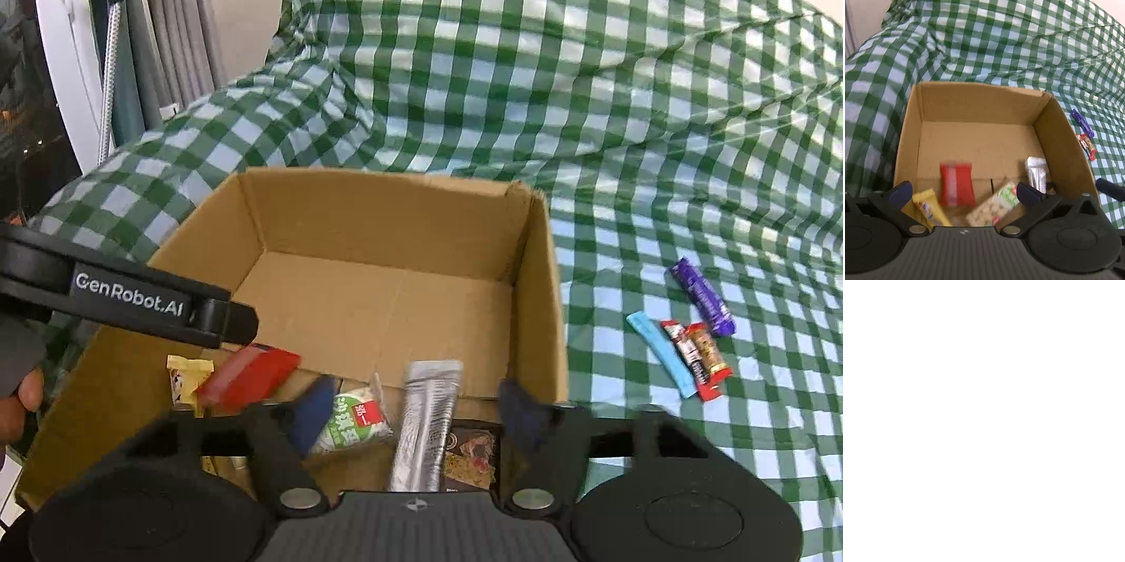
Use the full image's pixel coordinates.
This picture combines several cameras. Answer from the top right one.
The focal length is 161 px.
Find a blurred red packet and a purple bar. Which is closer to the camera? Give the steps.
Blurred red packet: pixel (956, 185), depth ≈ 26.1 cm
Purple bar: pixel (1082, 123), depth ≈ 42.4 cm
Compare the depths: 26.1 < 42.4
Closer to the camera: blurred red packet
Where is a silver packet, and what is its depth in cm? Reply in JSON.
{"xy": [1036, 172], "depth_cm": 27.6}
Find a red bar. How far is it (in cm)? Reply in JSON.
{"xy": [1087, 145], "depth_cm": 38.4}
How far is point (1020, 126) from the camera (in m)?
0.36
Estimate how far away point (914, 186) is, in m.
0.24
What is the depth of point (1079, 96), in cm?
52.6
